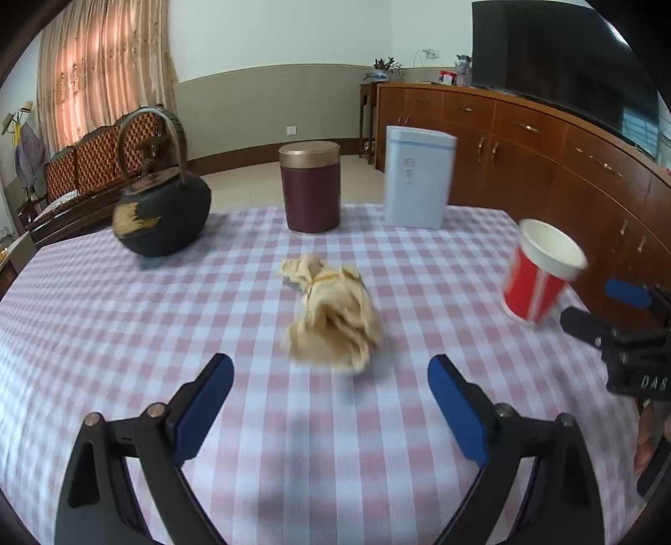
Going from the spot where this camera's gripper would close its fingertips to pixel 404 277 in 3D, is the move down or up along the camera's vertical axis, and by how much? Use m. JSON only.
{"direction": "up", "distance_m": 0.043}

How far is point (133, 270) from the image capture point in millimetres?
264

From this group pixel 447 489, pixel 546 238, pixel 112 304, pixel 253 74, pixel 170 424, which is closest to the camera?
pixel 170 424

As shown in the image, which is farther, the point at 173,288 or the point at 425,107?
the point at 425,107

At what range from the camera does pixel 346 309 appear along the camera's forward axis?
0.464 ft

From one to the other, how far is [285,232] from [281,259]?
0.184 ft

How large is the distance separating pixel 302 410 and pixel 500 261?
0.886 feet

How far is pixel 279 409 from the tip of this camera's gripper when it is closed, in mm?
56

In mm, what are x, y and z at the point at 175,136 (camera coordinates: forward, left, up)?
(204, 164, 161)

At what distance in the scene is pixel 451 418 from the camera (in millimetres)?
81

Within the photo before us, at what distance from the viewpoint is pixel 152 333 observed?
0.191 meters

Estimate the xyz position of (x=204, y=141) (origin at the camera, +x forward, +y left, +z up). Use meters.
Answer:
(1.859, 1.122, 1.317)

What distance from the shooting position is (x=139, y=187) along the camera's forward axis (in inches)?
9.37

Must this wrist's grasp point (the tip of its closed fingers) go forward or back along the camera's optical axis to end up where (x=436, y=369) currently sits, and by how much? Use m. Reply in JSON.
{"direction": "back", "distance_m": 0.028}

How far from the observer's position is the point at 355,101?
195.9 centimetres

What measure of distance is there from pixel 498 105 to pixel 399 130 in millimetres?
997

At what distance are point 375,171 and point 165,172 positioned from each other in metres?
1.937

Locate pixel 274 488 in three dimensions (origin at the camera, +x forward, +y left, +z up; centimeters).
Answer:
(10.9, 3.0, -11.3)

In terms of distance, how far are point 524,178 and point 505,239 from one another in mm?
784

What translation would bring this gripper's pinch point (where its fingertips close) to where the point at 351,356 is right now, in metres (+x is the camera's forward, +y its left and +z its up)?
(0.011, -0.013, -0.005)

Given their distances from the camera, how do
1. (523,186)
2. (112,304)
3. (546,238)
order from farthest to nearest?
(523,186) → (112,304) → (546,238)

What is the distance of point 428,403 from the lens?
14.6 cm

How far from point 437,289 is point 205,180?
230.3 cm

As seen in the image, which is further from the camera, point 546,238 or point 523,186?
point 523,186

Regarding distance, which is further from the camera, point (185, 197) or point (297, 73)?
point (297, 73)

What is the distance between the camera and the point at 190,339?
0.622ft

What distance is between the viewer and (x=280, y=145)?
210.3cm
